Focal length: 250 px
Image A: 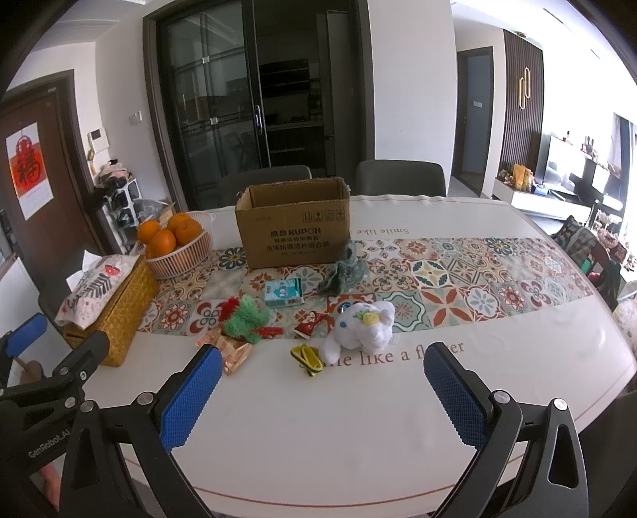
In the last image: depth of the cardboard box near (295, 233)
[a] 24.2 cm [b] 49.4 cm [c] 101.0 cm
b
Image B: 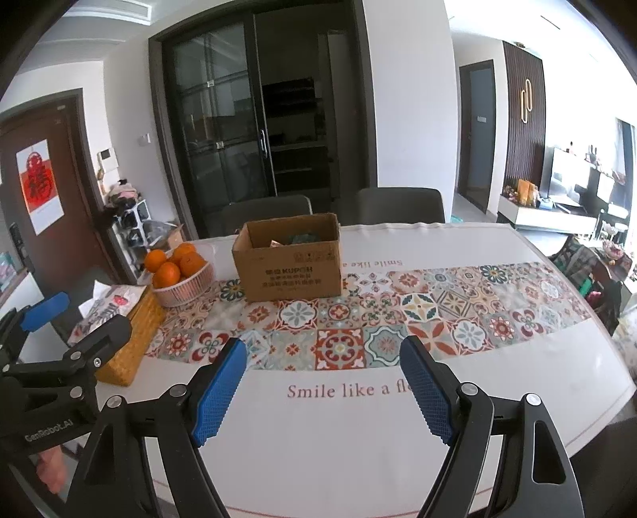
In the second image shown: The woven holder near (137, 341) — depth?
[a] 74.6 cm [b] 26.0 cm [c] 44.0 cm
c
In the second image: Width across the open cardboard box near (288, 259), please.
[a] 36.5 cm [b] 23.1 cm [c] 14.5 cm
b
